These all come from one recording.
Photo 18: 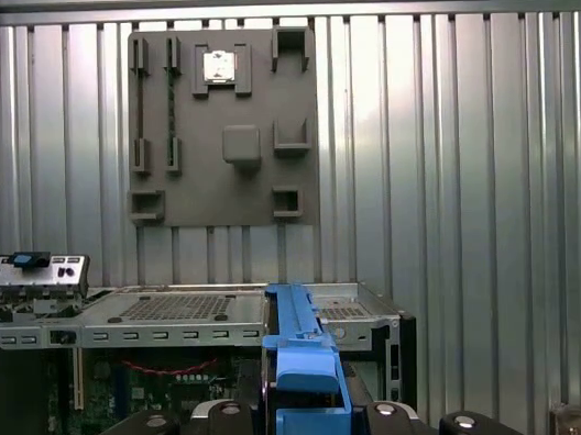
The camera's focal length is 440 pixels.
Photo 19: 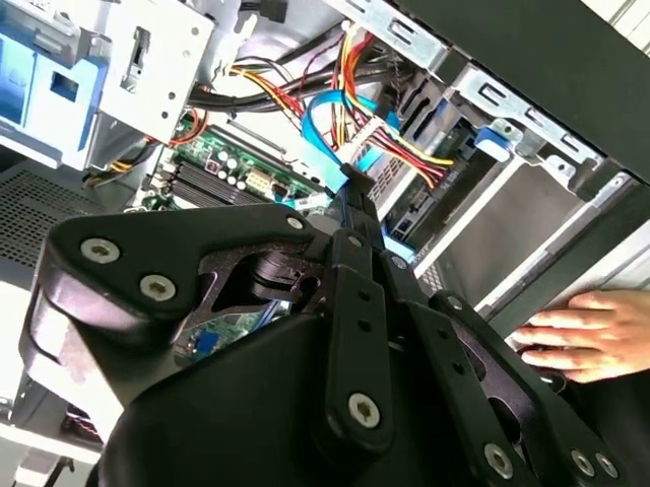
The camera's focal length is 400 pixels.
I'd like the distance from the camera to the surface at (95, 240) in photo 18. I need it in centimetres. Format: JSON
{"result_cm": 48.0}
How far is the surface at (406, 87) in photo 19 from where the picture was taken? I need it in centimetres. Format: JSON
{"result_cm": 29.8}
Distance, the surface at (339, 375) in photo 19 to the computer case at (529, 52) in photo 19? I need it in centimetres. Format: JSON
{"result_cm": 15.4}
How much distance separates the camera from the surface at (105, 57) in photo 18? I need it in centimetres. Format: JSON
{"result_cm": 47.7}
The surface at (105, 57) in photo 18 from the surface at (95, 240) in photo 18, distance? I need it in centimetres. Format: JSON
{"result_cm": 20.7}
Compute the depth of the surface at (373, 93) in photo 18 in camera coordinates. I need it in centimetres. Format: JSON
{"result_cm": 49.4}
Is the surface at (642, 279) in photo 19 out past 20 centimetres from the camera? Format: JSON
{"result": true}
